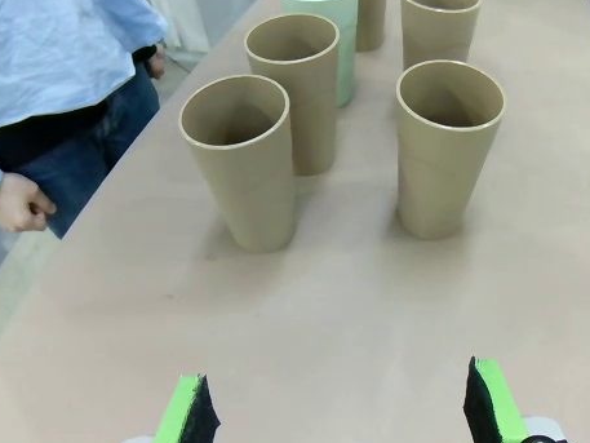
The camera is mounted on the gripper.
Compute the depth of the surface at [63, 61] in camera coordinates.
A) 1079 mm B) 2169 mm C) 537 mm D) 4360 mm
C
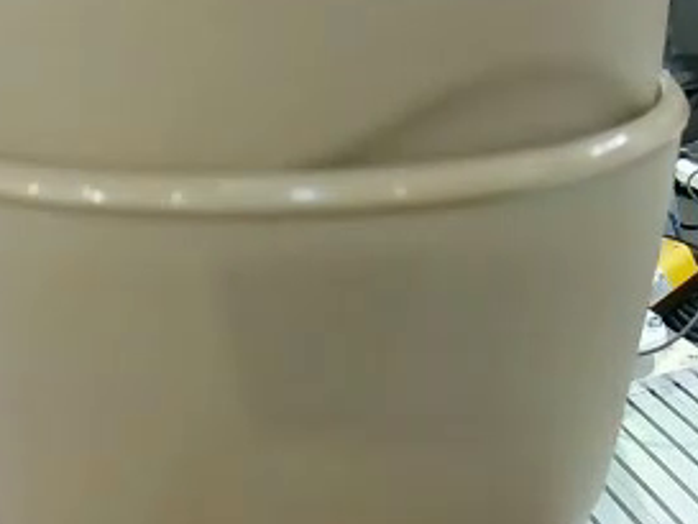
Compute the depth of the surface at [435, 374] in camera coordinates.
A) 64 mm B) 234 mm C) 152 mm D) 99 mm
A
